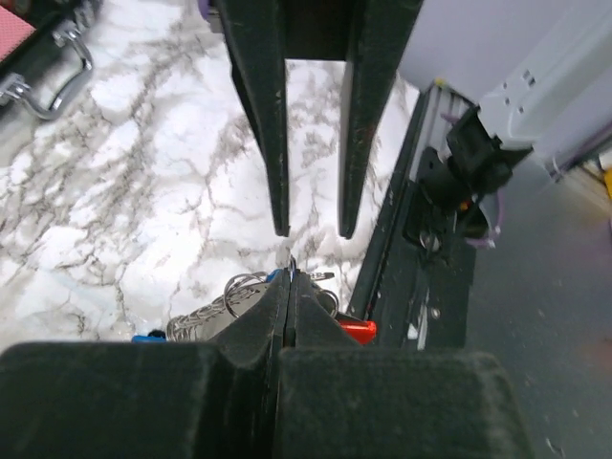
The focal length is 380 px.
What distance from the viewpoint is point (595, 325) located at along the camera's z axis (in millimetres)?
558

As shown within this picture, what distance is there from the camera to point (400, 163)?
559 millimetres

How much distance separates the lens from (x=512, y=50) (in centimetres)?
64.1

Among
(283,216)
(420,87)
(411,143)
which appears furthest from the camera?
(420,87)

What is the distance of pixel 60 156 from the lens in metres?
0.35

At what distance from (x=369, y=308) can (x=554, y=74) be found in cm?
28.8

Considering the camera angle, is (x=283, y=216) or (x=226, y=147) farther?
(x=226, y=147)

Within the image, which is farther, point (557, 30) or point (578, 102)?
point (578, 102)

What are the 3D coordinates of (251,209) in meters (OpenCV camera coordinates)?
(-0.063, -0.026, 0.408)

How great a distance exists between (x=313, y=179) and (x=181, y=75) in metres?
0.21

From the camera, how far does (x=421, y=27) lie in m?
0.66

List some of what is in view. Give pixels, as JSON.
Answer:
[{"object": "keyring", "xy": [354, 331]}]

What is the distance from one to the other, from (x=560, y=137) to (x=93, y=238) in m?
0.79

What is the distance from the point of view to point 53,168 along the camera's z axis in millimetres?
340

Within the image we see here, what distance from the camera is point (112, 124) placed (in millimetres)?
388

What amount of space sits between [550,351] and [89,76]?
0.65 metres

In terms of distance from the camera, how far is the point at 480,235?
1.796 ft

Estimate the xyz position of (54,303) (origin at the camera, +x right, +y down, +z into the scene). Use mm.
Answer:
(-198, 54, 289)
